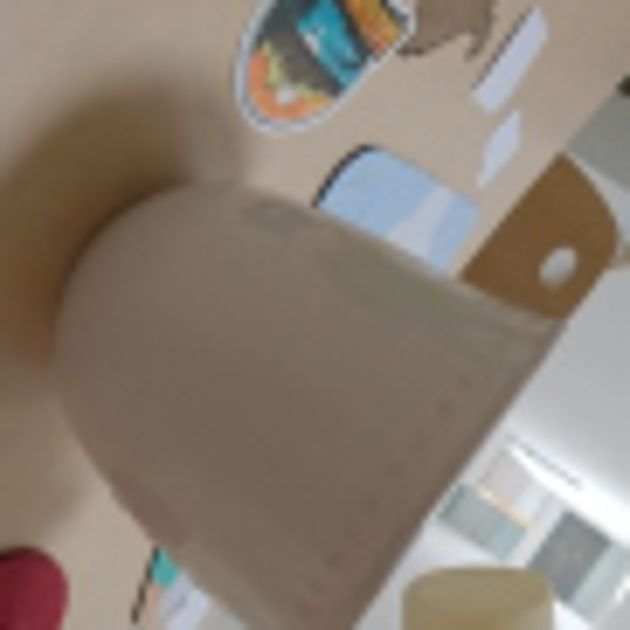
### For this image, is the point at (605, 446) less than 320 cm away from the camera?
no

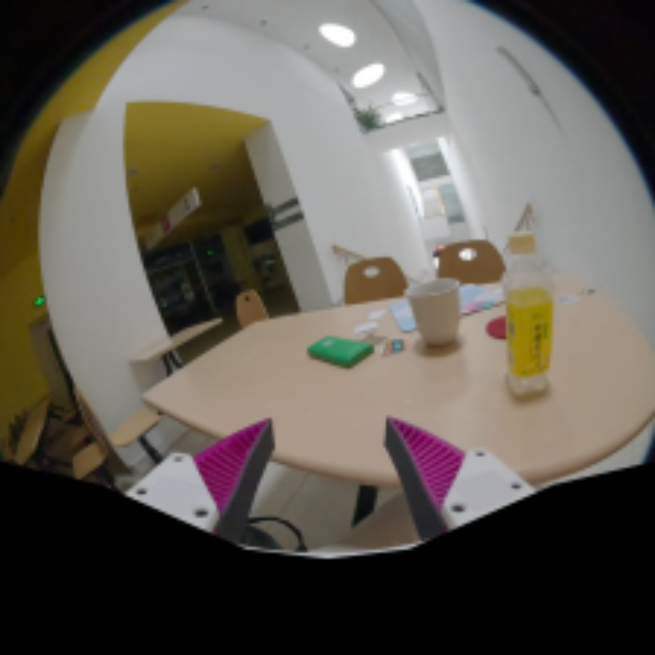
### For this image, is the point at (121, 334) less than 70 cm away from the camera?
no

